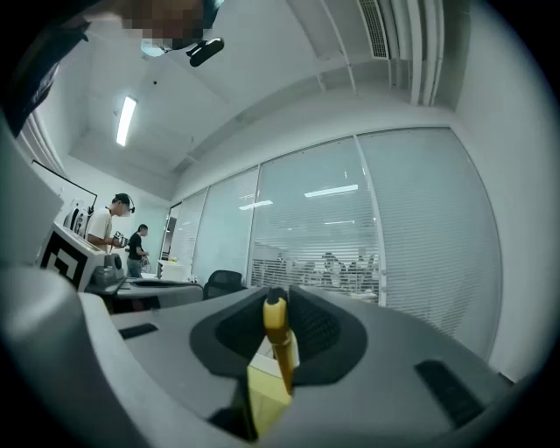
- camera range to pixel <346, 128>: 1.118 metres
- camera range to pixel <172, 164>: 2.664 metres
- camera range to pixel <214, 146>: 2.411 metres
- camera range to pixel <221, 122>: 1.867 metres
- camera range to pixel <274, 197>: 1.273 metres
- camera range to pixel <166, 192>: 2.769 metres
